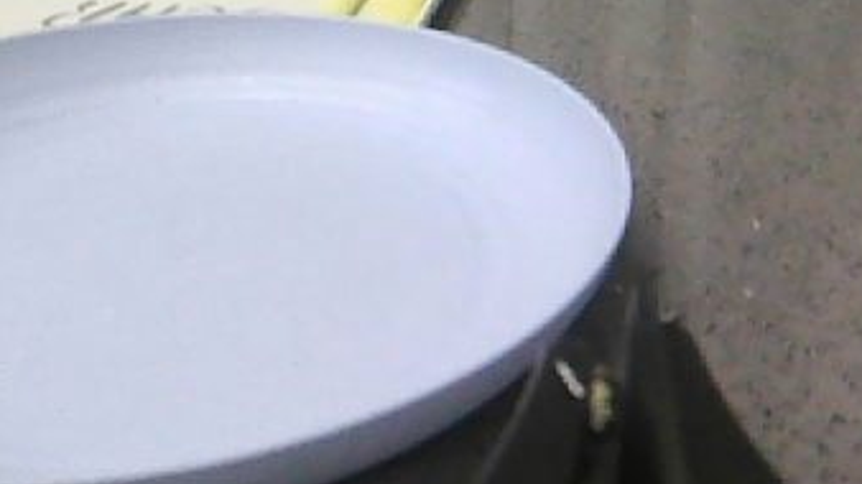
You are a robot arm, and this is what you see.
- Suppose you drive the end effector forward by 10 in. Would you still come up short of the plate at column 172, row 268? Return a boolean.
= false
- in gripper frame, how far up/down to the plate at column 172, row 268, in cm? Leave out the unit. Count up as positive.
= -8.4
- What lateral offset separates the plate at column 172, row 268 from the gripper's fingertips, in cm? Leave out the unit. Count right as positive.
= -11.2
